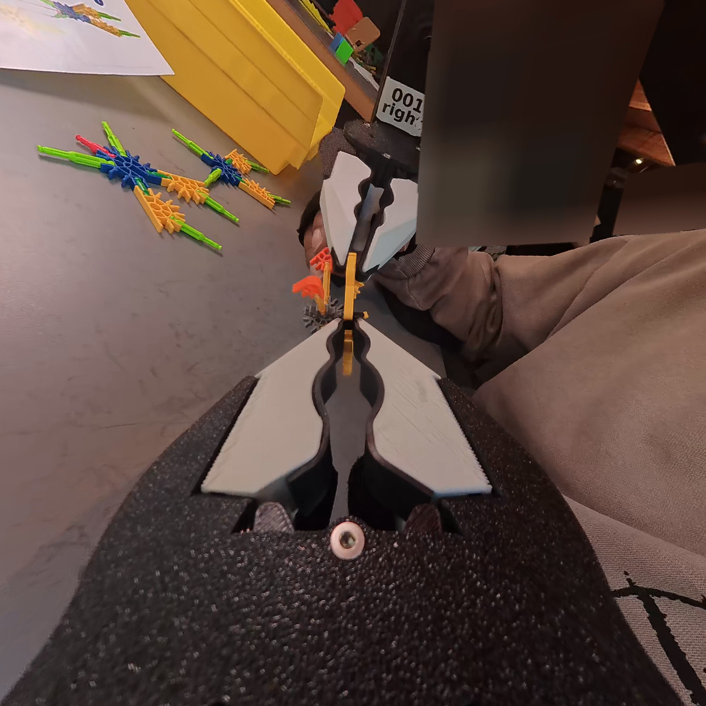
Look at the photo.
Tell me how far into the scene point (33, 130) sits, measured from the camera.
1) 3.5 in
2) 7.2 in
2
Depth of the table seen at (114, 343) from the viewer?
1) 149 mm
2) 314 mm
1
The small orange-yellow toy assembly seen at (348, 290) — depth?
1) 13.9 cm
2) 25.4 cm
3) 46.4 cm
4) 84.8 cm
1
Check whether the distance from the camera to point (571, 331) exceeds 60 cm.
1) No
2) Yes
1
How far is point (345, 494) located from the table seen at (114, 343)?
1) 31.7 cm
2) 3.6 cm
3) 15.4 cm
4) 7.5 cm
3
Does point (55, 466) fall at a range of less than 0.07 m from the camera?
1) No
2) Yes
1
